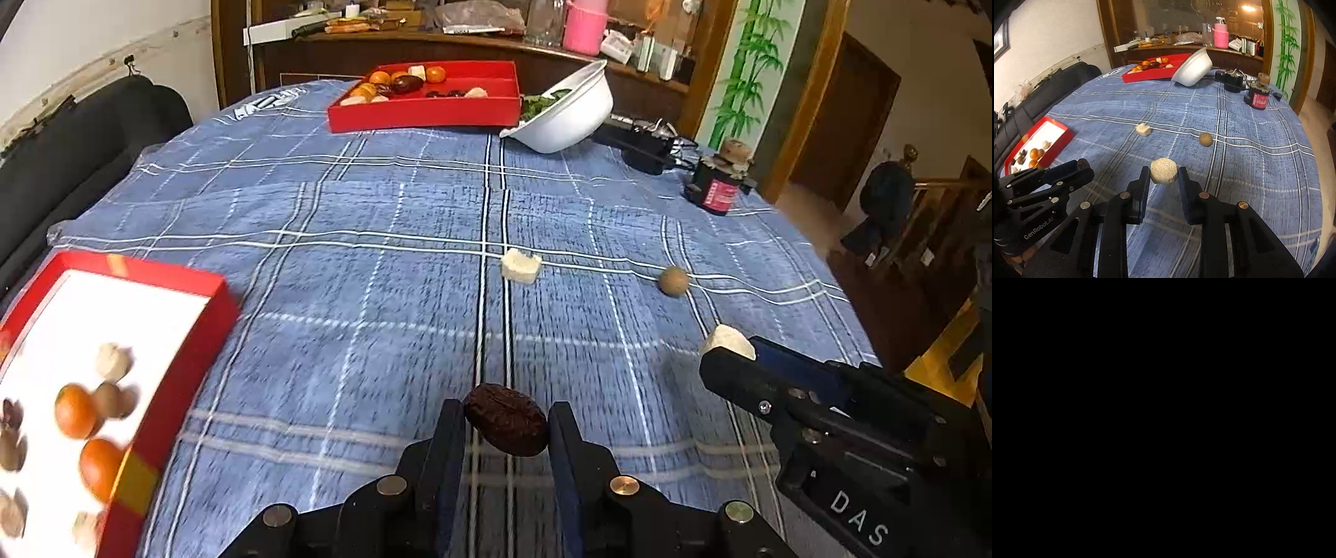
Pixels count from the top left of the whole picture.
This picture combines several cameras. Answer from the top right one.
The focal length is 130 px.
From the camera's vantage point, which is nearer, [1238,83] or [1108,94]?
[1238,83]

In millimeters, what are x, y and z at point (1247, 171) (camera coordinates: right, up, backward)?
(121, -46, -157)

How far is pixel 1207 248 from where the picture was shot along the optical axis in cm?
3.8

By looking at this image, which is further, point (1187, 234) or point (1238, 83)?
point (1238, 83)

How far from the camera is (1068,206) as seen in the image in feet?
0.48

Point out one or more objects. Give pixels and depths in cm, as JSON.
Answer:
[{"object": "red-labelled jar", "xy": [1259, 97], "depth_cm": 24.0}]

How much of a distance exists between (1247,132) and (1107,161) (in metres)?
0.26

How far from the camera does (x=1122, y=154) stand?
21.3cm

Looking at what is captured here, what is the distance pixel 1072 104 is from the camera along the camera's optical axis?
41.3 centimetres

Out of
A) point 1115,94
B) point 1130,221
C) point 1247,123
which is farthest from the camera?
point 1115,94

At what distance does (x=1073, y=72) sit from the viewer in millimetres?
975

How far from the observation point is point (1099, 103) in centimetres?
35.9

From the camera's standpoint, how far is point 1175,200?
149 millimetres

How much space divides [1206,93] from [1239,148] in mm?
197

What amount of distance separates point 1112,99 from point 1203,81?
0.30m

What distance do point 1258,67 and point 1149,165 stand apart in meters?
0.69

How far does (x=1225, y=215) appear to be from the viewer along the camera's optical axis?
0.06 meters

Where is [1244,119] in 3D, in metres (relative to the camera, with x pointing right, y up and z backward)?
(0.165, 0.040, -0.230)
